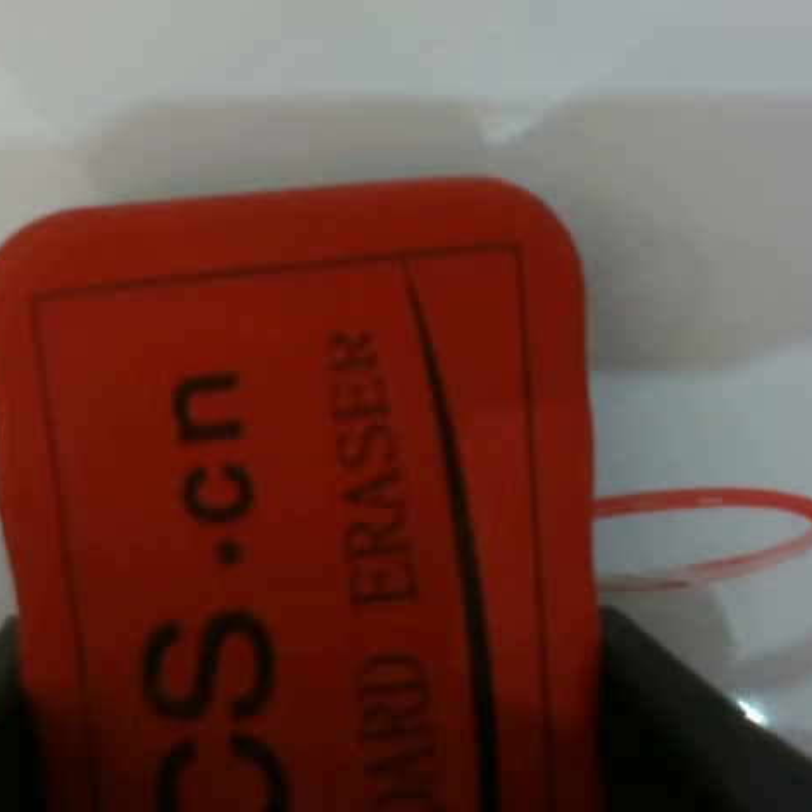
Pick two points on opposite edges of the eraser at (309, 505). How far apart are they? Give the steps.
Actual size ≈ 5.4 cm
Endpoints: (0, 521), (594, 491)
Size in the image = √((594 − 0)² + (521 − 491)²) = 595 px
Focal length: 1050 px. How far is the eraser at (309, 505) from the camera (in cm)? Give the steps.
Depth = focal length × actual size / size in the image = 1050 × 5.4 / 595 = 9.5 cm
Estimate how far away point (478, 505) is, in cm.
9.6
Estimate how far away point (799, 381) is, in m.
0.116
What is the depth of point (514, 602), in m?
0.097
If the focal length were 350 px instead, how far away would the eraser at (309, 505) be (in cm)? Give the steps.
Depth = focal length × actual size / size in the image = 350 × 5.4 / 595 = 3.2 cm
